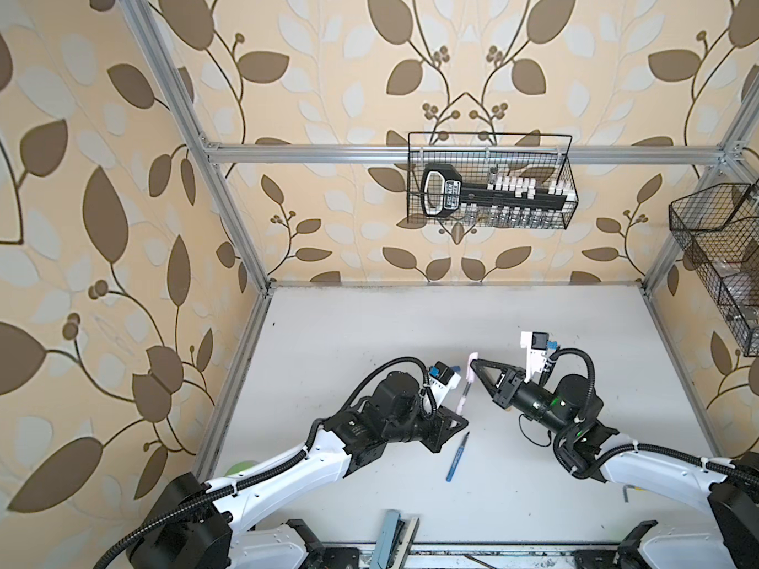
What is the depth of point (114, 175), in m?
0.699
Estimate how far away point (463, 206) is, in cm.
87.8
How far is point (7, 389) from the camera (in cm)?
53.4
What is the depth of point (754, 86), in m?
0.827
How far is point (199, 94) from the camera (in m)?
0.854
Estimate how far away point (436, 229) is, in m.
1.116
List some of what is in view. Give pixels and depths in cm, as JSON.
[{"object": "black socket tool set", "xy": [443, 191], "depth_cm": 84.8}]
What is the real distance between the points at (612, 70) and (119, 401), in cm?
111.9
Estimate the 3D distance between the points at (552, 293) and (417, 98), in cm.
65.4
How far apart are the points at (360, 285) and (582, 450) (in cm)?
81.1
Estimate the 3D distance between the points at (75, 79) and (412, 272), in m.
0.803
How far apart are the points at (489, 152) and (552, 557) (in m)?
0.847
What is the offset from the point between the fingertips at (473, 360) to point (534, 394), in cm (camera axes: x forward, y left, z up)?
-6.5, -9.8, -5.3
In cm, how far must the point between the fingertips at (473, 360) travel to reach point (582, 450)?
24.1
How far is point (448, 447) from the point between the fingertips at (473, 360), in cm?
25.5
